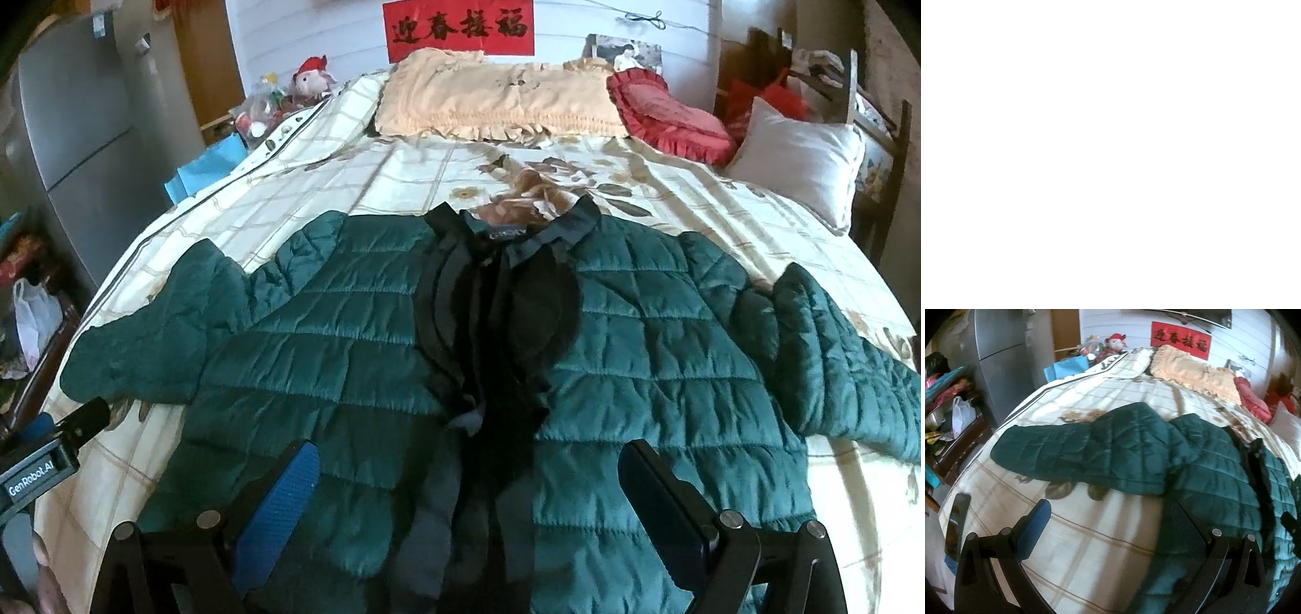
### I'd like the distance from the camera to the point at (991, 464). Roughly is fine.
about 26cm

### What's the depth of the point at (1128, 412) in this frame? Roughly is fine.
about 24cm

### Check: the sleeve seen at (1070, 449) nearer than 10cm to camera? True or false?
false

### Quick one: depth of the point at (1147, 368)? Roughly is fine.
about 78cm

